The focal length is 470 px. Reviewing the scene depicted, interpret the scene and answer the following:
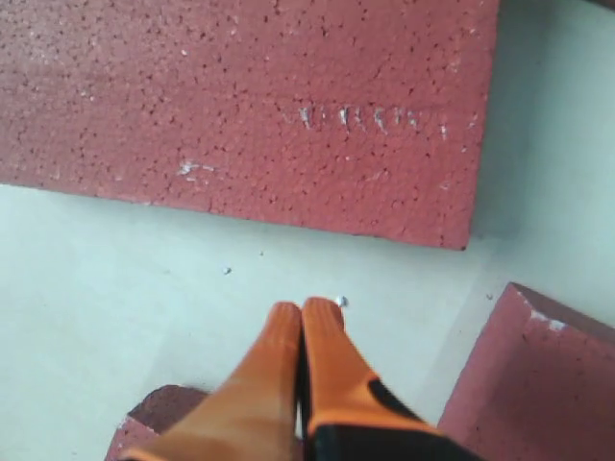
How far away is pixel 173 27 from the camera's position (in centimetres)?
18.4

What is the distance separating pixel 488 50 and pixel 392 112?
0.037 meters

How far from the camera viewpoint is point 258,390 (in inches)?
3.02

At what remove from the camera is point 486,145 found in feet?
0.694

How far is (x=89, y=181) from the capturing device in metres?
0.202

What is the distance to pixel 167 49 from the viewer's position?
18.5 cm

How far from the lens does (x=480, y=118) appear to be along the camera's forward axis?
165 mm

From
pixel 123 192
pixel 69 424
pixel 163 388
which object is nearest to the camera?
pixel 123 192

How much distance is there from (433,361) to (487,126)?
0.111m

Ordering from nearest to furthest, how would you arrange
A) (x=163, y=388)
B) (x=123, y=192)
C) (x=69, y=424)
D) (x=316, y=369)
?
1. (x=316, y=369)
2. (x=123, y=192)
3. (x=163, y=388)
4. (x=69, y=424)

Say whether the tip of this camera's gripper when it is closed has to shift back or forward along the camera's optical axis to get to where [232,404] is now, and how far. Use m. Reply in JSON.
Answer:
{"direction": "back", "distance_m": 0.048}

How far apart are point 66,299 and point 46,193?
0.197ft

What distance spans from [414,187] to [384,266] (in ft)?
0.213

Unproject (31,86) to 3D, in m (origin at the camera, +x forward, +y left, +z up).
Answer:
(0.205, 0.118, 0.053)

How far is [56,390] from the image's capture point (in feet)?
0.899

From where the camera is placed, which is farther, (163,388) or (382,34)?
(163,388)

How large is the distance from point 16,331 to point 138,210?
108mm

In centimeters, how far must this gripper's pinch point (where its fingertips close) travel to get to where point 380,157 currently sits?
7.9

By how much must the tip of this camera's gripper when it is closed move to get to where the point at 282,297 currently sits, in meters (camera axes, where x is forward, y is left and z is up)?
(0.119, 0.012, -0.011)

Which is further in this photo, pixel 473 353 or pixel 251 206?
pixel 473 353

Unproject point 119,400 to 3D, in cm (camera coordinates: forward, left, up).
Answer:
(26.5, 10.4, -10.5)

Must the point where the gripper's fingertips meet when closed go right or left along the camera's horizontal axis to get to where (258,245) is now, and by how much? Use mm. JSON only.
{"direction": "left", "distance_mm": 24}

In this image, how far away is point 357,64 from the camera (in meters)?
0.173

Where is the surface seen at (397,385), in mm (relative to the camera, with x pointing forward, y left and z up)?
(229, -44, -84)

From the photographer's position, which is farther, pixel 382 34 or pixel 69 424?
pixel 69 424

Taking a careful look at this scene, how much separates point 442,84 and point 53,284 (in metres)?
0.232

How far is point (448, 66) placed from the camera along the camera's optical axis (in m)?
0.166
